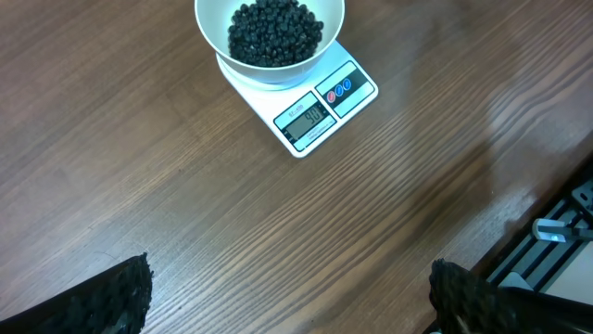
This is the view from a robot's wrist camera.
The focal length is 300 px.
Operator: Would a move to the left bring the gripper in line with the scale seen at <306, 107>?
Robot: No
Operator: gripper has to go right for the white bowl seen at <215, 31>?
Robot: No
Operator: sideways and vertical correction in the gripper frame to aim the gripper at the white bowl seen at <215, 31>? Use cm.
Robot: 10.1 cm to the left, 6.1 cm up
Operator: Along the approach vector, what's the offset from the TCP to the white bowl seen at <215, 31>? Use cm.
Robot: 32.9 cm
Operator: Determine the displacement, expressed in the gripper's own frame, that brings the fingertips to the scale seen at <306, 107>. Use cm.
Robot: 1.1 cm to the right, 3.0 cm down, 31.9 cm forward
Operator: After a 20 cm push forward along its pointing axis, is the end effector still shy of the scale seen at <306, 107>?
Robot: Yes
